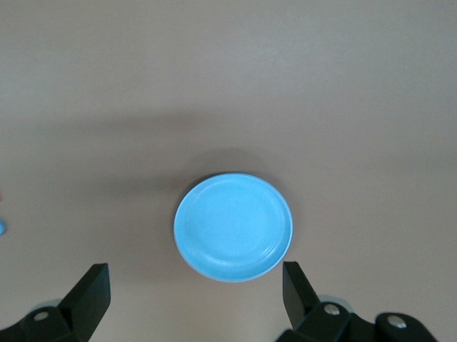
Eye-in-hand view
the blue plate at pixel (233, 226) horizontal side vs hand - right
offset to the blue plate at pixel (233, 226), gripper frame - right: 45 mm / down: 94 mm / forward: 339 mm
